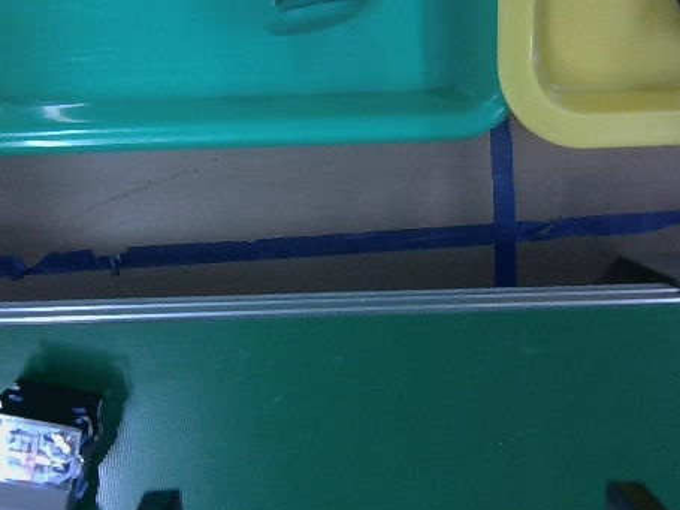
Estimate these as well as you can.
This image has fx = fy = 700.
- How far is the spot at (x=233, y=18) from where the picture was taken (centimetres)? Tell me briefly.
- Roughly 29.8 centimeters.
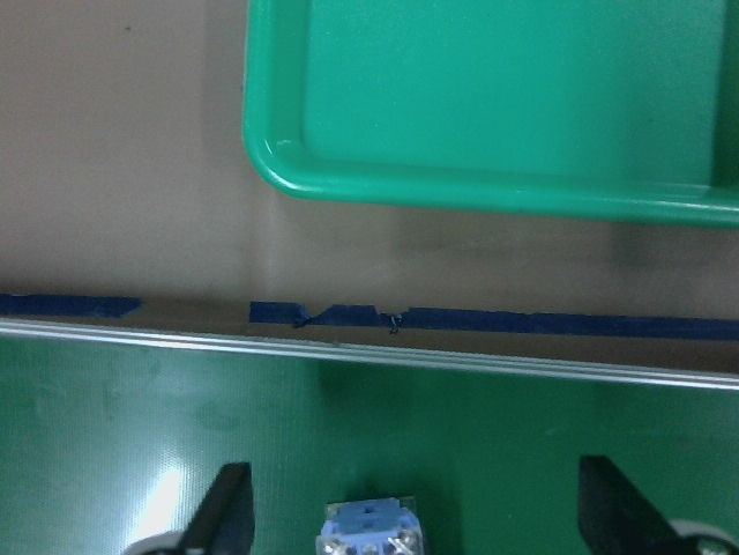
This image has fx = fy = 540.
- How far is the spot at (x=665, y=393) from where the picture was taken (centimetres)? Tell me briefly.
- Roughly 18.8 centimeters.
